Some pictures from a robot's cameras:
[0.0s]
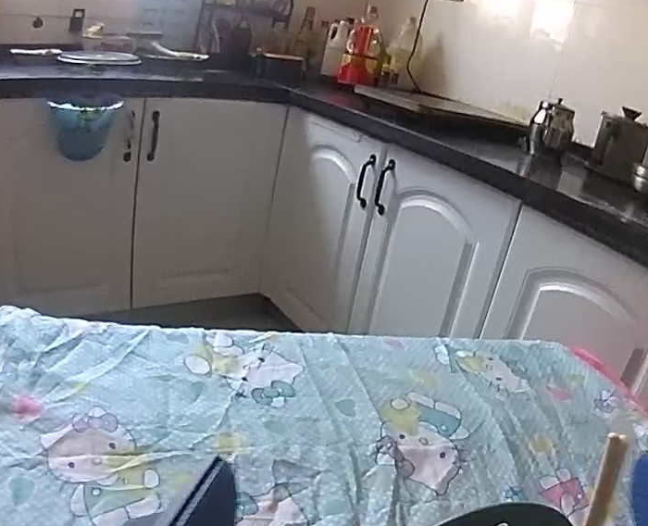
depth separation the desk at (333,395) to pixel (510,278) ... 44 centimeters
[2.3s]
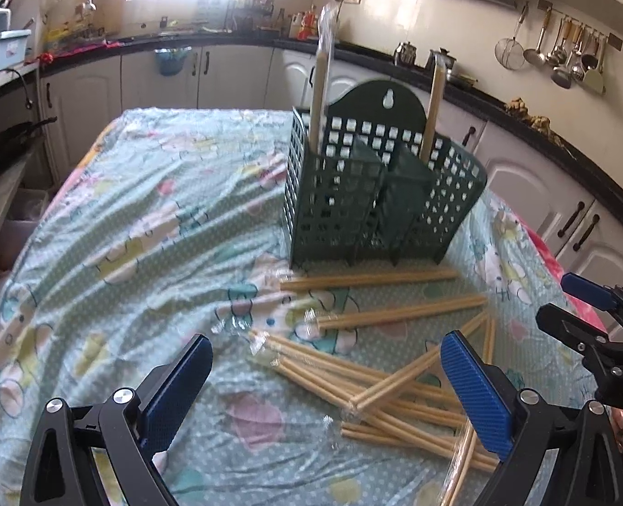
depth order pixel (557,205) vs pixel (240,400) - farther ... pixel (557,205)
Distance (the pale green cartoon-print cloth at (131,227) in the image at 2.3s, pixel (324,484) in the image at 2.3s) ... 28 centimeters
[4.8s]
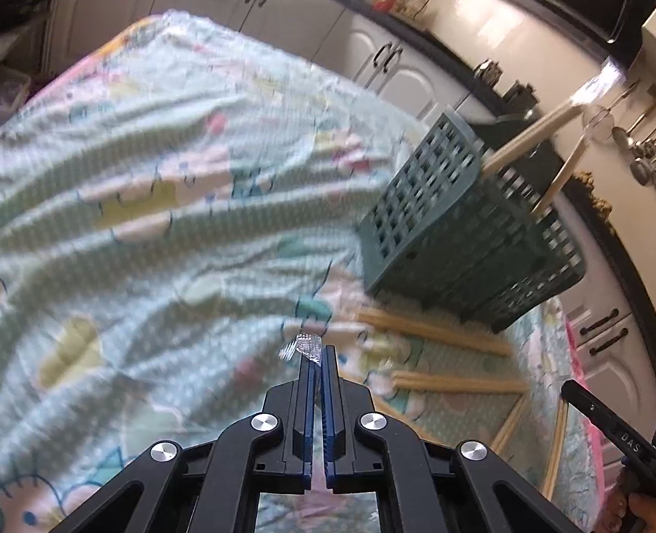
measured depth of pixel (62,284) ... 11 centimeters
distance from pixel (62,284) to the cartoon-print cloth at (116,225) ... 5 centimeters
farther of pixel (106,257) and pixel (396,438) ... pixel (106,257)
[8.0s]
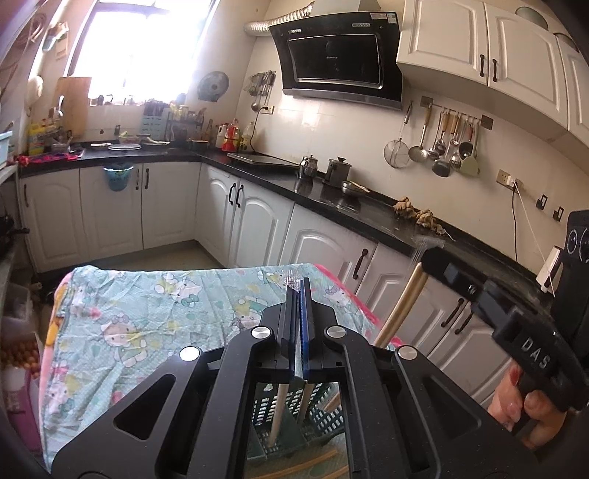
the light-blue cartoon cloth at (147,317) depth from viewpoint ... 38 centimeters
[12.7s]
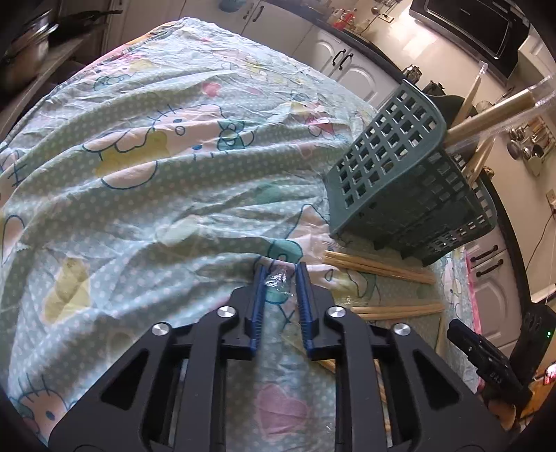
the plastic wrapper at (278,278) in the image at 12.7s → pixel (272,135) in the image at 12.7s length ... 13 centimeters
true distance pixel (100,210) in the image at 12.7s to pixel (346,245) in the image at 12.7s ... 17 centimeters
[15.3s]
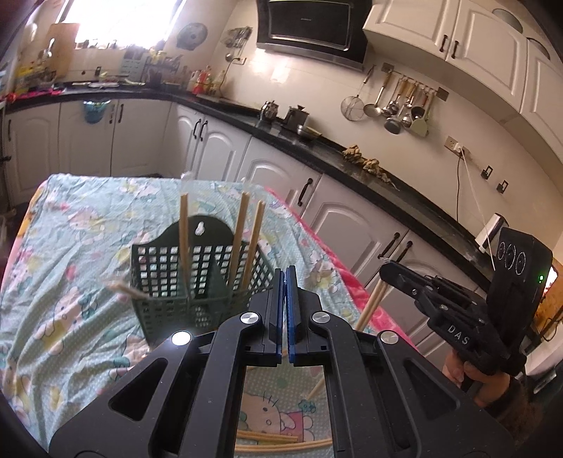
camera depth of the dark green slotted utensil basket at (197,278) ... 29 centimeters
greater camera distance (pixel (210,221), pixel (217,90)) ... pixel (217,90)
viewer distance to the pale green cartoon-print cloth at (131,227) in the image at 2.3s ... 25 centimeters
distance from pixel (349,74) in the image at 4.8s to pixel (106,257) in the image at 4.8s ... 138 centimeters
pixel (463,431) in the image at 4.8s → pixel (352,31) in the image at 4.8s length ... 152 centimeters
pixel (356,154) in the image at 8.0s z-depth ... 129 centimeters
